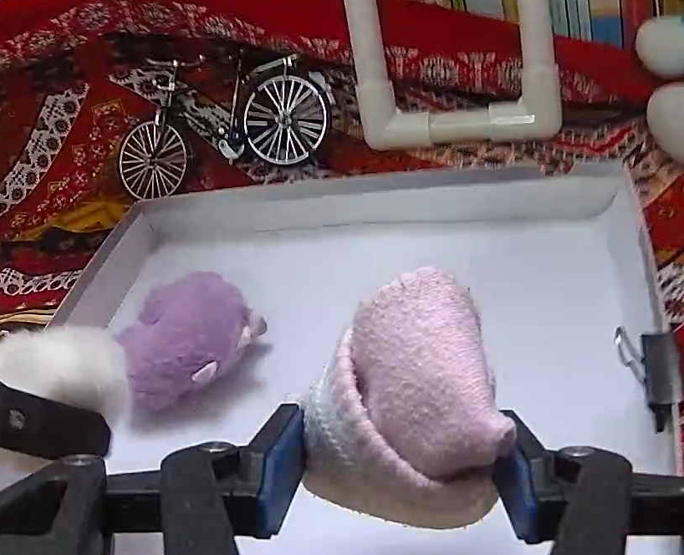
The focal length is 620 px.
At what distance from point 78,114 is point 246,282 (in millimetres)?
238

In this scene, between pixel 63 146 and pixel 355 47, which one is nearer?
pixel 355 47

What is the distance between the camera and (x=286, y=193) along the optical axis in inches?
14.08

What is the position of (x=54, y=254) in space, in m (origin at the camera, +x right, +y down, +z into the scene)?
(-0.219, -0.017, 0.439)

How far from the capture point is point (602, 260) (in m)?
0.288

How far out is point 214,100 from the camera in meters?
0.444

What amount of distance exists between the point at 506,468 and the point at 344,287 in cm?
21.8

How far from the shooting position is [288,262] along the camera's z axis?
351mm

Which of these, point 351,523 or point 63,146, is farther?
point 63,146

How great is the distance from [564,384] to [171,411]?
0.596ft

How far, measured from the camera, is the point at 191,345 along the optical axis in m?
0.283

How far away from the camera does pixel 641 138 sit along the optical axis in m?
0.348

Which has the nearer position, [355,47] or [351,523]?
[351,523]

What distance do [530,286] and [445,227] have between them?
0.216 feet

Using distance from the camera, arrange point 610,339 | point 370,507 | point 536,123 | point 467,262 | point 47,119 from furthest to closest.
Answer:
point 47,119
point 536,123
point 467,262
point 610,339
point 370,507

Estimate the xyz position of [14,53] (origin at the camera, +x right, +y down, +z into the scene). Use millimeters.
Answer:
(-261, -173, 419)

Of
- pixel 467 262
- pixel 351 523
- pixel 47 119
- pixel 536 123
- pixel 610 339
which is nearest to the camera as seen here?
pixel 351 523

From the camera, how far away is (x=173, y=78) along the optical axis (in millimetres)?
438

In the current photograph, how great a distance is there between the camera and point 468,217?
33.4 cm

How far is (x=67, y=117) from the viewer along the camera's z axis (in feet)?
1.533

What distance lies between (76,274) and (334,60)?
23.0 cm

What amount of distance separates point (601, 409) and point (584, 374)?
2.1 cm

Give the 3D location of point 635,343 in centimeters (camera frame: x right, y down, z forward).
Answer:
(12.1, 2.8, 23.8)
